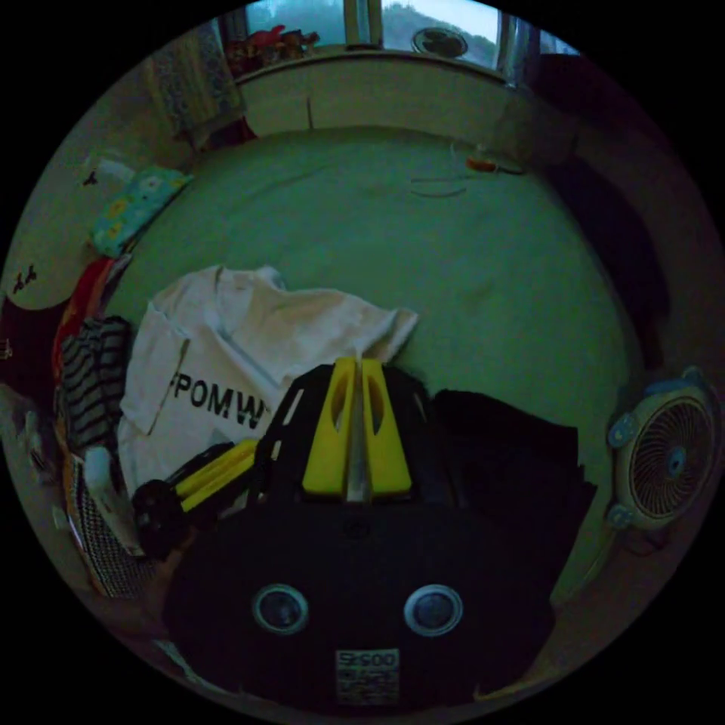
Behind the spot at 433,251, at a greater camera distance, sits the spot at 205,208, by 4.1 inches.
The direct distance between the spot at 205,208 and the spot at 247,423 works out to 27.3 inches.
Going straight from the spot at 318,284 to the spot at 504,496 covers 14.7 inches.
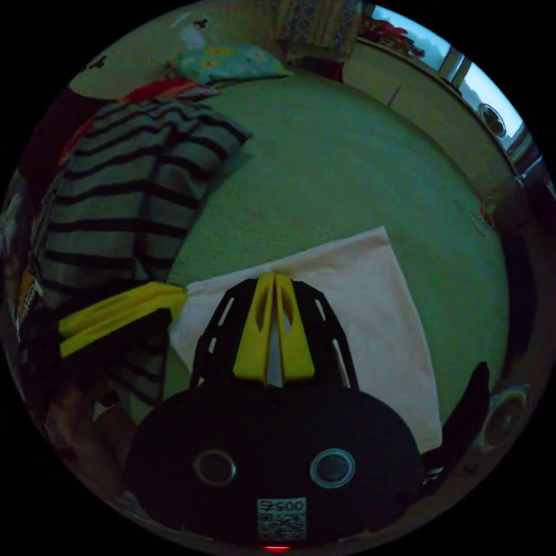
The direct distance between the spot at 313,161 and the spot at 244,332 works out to 10.3 inches.
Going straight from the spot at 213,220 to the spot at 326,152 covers 8.9 inches.
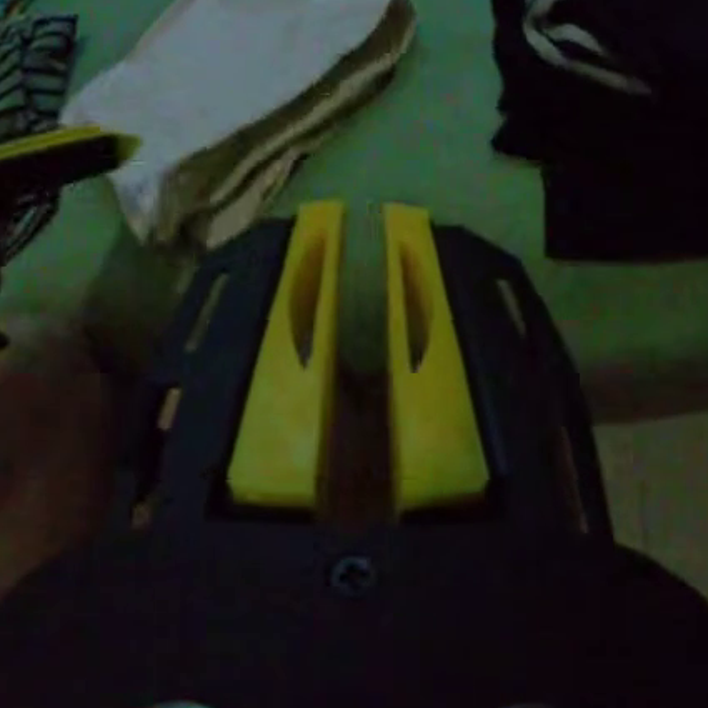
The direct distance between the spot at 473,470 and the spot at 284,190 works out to 11.8 inches.
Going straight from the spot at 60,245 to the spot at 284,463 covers 18.3 inches.
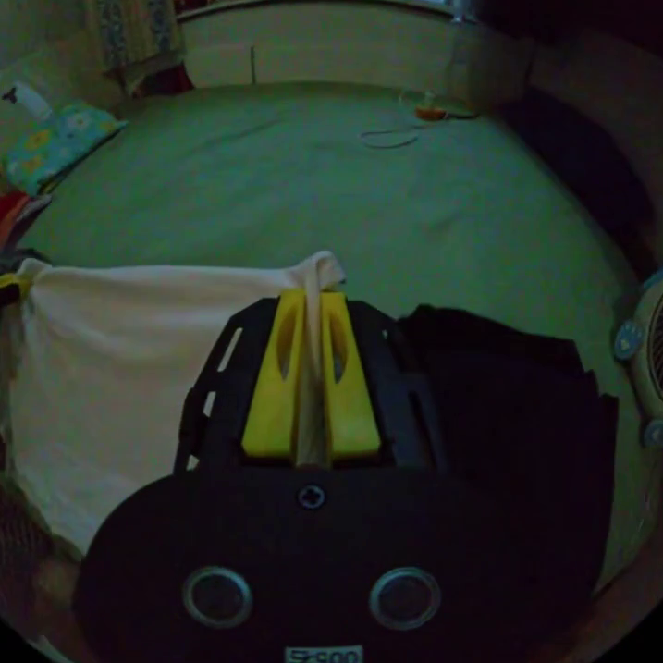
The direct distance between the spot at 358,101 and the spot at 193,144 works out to 23.2 inches.
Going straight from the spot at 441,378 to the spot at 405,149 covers 22.3 inches.
